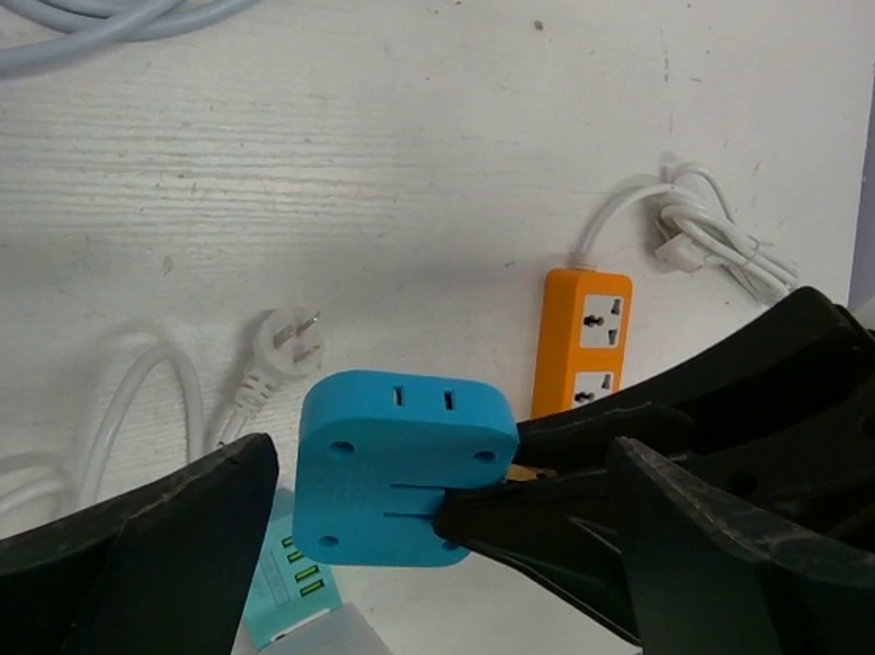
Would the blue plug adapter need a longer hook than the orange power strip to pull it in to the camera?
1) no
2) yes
1) no
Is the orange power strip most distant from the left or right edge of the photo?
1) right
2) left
2) left
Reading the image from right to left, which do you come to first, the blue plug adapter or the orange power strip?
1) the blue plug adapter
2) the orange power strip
2) the orange power strip
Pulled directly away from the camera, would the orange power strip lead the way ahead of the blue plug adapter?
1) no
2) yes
2) yes
